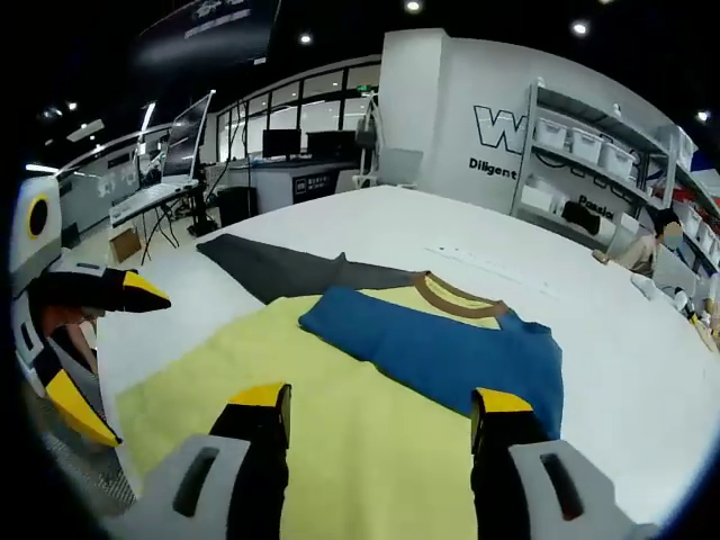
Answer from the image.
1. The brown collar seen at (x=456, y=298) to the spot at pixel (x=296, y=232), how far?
14.0 inches
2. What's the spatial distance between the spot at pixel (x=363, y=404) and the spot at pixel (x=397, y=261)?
10.4 inches
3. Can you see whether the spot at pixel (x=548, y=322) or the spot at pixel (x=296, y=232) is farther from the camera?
The spot at pixel (x=296, y=232)
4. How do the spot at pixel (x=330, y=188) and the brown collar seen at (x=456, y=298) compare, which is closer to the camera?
The brown collar seen at (x=456, y=298)
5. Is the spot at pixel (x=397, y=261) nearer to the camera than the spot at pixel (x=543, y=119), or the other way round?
The spot at pixel (x=397, y=261)
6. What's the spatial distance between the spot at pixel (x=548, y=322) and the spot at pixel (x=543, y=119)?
77.3 inches
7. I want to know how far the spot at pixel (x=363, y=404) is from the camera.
6.9 inches
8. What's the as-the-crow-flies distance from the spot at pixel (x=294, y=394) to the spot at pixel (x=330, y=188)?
93.9 inches
